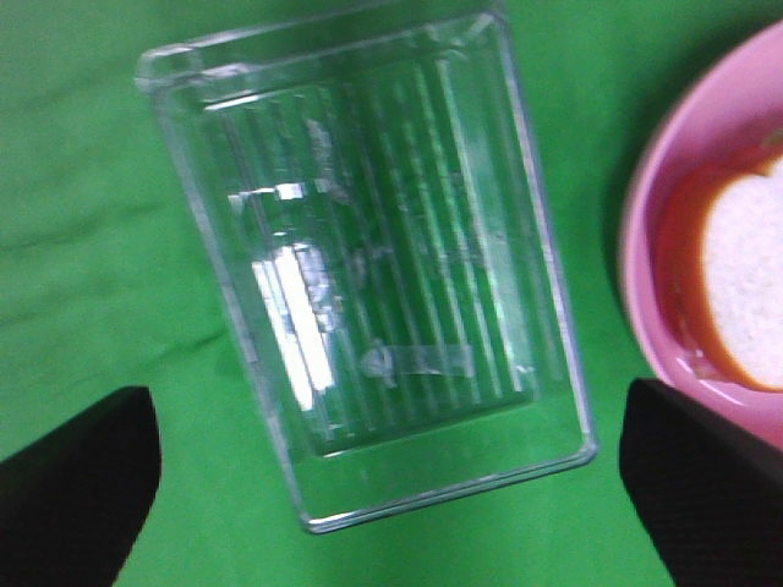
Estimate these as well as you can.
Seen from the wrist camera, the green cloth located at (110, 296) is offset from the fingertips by 5 in left.
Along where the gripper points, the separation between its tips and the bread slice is 5 in.
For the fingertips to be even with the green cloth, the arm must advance 6 in.
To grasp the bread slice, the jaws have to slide right.
